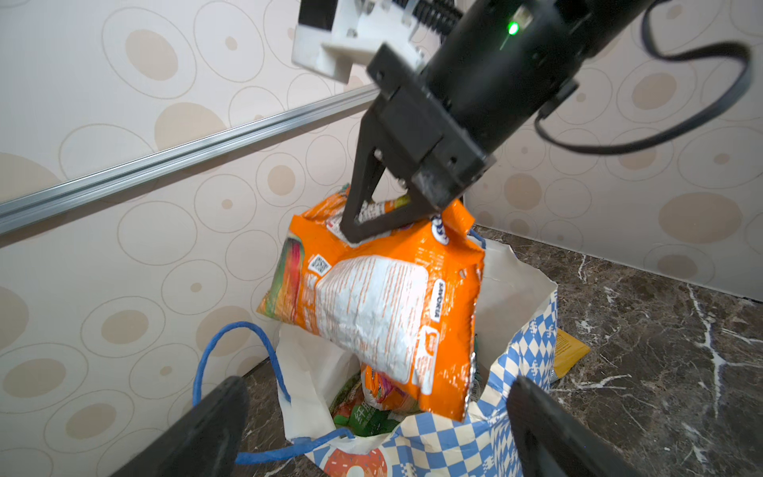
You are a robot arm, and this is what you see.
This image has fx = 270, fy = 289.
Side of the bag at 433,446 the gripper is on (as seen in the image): left
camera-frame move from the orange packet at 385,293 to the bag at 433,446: 0.033 m to the right, 0.102 m down and 0.034 m forward
